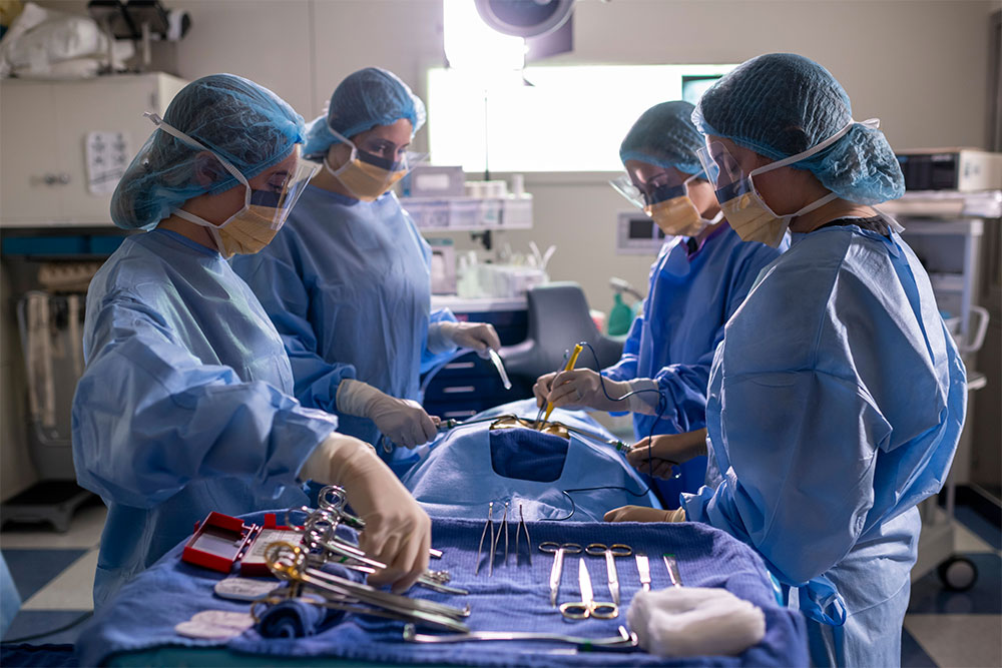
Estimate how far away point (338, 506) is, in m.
1.18
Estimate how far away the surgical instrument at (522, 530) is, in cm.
119.1
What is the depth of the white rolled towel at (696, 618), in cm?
85.5
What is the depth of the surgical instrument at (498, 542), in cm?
117.4
